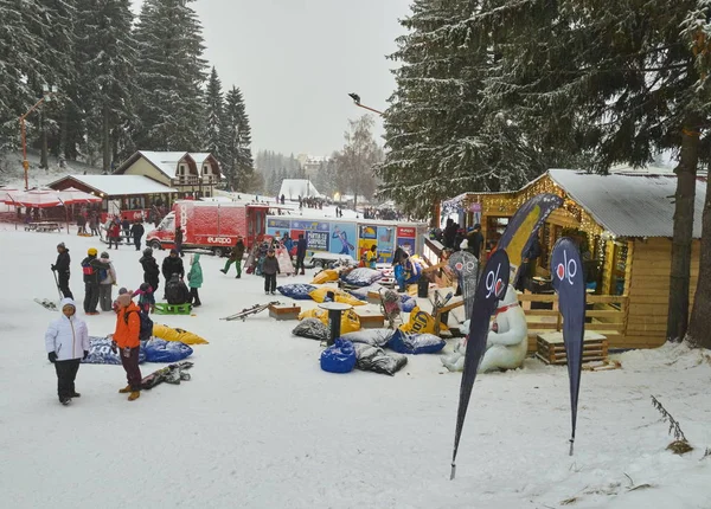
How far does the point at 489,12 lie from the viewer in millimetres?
9602

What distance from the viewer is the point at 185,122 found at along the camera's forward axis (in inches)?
2228

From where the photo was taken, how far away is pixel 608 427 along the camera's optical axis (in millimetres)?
6375

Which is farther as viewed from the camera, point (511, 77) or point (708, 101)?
point (511, 77)

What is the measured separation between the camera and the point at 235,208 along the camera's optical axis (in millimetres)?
26031

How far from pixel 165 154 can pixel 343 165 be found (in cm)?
3201

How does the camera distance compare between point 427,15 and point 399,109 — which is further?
point 399,109

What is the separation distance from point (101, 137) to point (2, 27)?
53.0 feet

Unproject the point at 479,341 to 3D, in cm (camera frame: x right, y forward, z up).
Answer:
(111, 479, -78)

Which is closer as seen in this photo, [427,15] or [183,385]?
[183,385]

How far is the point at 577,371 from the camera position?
5195mm

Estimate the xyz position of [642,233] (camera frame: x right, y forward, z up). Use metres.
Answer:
(5.55, 10.34, 0.40)

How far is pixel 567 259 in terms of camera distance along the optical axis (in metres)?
5.17

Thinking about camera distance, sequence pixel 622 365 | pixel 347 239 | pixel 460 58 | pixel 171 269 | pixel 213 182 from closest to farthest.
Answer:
pixel 622 365, pixel 171 269, pixel 460 58, pixel 347 239, pixel 213 182

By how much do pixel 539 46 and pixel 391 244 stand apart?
15014mm

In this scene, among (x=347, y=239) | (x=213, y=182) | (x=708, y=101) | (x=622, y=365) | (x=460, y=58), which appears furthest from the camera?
(x=213, y=182)

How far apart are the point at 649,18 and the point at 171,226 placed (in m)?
23.3

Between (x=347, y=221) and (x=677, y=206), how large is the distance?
16.2 m

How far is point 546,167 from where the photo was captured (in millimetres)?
22312

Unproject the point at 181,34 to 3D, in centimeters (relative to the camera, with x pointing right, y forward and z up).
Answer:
(-1875, 5784, 2374)

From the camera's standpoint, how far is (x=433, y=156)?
2234 centimetres

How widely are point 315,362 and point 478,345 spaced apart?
557 centimetres

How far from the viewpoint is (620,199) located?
38.8 feet
